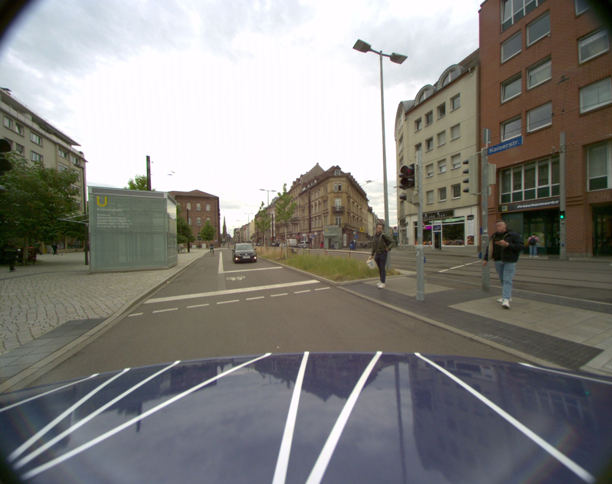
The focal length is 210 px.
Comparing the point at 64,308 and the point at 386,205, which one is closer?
the point at 64,308

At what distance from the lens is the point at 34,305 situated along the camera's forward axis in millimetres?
6062

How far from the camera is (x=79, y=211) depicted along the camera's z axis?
18.4 m

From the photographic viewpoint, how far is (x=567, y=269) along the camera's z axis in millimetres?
10411

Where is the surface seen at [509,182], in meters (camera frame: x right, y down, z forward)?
(19.33, -5.94, 20.58)

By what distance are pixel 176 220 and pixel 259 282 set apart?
109 feet

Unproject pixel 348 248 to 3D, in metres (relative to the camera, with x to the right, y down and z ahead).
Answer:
(8.26, 0.75, 43.48)

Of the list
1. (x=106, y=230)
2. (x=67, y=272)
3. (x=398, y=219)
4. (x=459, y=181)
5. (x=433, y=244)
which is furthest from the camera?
(x=398, y=219)

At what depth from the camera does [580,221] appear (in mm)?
14161

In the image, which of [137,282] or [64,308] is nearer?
[64,308]

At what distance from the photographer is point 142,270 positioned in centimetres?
1164

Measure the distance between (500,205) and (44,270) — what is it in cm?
3401

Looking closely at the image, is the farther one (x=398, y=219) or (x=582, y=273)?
(x=398, y=219)

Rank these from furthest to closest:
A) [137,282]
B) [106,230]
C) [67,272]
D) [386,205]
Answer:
[67,272]
[106,230]
[137,282]
[386,205]

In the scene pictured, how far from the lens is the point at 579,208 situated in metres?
14.2

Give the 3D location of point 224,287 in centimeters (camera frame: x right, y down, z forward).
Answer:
(-315, 163, 815)

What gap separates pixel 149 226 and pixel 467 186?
562 inches

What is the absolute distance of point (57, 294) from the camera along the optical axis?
24.2ft

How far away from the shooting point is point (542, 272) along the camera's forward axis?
957 cm

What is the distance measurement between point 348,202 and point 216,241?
45.2 meters

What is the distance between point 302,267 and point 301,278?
6.44ft

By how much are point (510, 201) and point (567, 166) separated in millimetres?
3933

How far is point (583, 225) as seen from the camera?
14118 millimetres
